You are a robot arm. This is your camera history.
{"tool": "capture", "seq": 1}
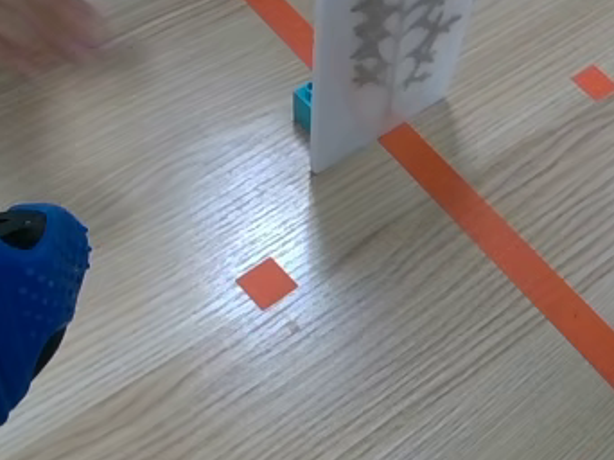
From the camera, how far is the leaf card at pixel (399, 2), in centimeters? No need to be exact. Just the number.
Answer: 29
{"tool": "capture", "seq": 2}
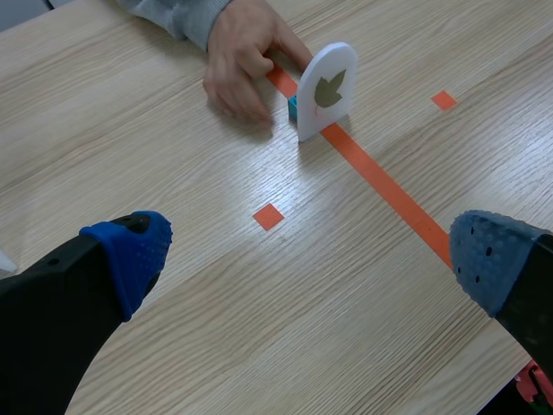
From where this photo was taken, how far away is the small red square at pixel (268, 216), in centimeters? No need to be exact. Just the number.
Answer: 31
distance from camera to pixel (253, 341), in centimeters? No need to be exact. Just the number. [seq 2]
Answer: 27
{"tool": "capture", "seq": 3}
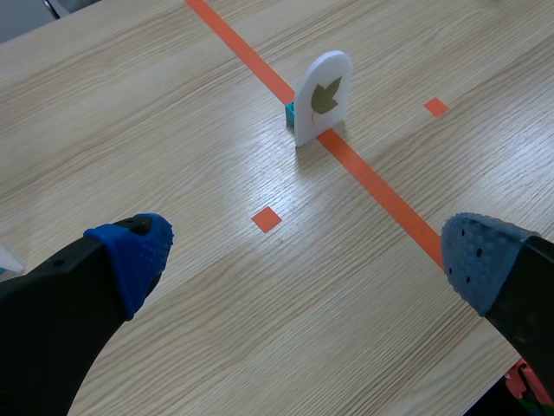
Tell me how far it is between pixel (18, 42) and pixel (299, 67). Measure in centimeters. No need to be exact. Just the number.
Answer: 35
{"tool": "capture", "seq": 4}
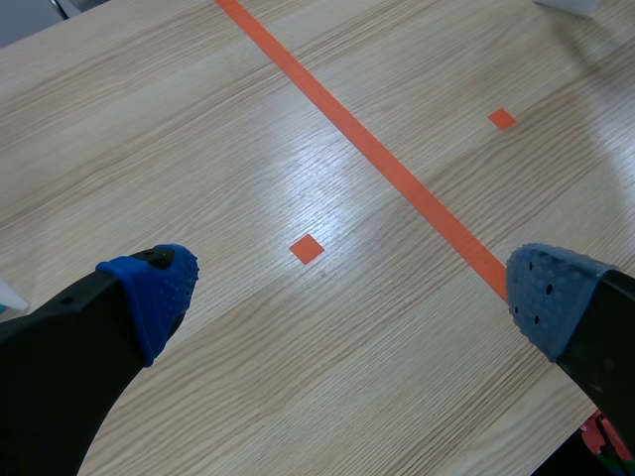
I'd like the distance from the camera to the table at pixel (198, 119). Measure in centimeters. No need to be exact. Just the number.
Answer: 37
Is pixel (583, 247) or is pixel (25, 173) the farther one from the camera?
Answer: pixel (25, 173)
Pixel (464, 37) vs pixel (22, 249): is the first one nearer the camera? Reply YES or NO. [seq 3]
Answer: NO
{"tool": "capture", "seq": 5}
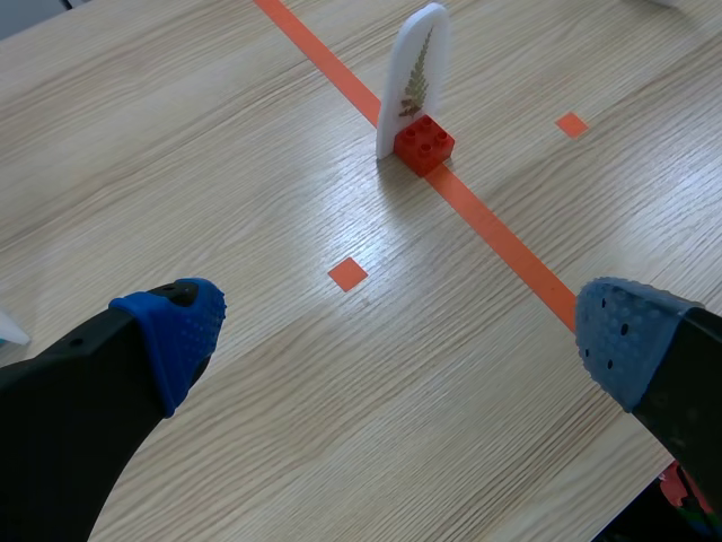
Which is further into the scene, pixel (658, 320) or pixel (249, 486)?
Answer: pixel (249, 486)
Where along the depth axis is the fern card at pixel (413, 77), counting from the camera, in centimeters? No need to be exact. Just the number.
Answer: 28
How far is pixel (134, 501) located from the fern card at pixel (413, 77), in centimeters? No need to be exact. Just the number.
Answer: 31
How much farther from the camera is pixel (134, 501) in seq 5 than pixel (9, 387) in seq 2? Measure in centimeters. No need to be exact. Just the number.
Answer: 20
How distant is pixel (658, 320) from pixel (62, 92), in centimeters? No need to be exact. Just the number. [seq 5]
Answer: 47
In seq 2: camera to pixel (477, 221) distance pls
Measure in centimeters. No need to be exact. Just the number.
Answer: 9
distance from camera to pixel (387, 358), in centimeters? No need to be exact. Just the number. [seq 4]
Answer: 27
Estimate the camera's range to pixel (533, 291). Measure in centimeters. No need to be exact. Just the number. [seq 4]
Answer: 10
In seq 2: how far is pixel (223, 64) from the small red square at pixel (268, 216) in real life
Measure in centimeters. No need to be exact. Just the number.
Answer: 15
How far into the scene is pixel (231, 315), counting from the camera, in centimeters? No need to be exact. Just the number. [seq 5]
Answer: 30
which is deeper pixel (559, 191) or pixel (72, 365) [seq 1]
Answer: pixel (559, 191)
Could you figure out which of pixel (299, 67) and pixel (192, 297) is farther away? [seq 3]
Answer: pixel (299, 67)
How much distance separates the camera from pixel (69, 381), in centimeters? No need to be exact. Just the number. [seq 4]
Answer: 7
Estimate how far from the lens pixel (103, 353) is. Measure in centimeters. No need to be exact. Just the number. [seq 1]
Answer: 30
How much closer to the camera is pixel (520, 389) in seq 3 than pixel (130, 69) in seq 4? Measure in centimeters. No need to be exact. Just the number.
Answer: 14
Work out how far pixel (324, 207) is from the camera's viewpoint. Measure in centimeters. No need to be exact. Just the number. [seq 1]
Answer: 34
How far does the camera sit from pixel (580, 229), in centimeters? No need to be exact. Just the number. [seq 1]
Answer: 34
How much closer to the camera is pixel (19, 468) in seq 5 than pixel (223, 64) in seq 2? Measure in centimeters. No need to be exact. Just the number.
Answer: 28
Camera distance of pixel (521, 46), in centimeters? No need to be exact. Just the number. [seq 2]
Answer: 38
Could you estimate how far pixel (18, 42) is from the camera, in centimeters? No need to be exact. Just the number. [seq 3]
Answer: 42
